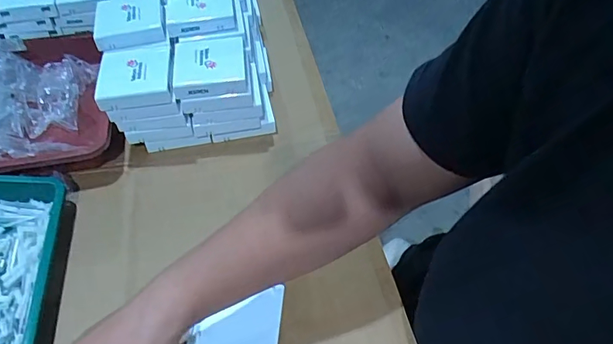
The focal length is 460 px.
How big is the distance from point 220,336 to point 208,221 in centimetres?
16.9

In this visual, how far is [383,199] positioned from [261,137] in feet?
0.900

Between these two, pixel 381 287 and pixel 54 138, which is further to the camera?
pixel 54 138

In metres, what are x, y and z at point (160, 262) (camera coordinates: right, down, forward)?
(-0.173, 0.108, 0.521)

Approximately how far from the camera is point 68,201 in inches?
20.79

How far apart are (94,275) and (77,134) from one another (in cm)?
22.3

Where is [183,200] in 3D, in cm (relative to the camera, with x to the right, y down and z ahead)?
(-15.6, 3.6, 56.3)

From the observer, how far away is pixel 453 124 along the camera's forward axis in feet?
1.059

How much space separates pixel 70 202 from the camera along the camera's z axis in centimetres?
52.8

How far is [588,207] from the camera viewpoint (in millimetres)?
241

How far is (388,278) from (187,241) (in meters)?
0.238

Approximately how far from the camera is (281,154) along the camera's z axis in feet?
1.969

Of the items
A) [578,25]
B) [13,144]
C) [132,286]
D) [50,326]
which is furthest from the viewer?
[13,144]

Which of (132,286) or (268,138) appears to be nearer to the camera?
(132,286)

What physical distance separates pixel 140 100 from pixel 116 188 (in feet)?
0.384

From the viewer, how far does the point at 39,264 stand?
1.480ft

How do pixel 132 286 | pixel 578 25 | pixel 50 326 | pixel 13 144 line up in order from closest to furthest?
pixel 578 25, pixel 50 326, pixel 132 286, pixel 13 144

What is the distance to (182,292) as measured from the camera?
33.4cm

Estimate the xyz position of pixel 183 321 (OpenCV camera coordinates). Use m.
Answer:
(-0.095, 0.116, 0.338)

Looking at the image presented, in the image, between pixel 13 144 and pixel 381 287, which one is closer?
pixel 381 287

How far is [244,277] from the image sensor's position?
355 millimetres

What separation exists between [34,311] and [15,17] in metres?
0.435

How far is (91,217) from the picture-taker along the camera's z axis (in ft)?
1.731
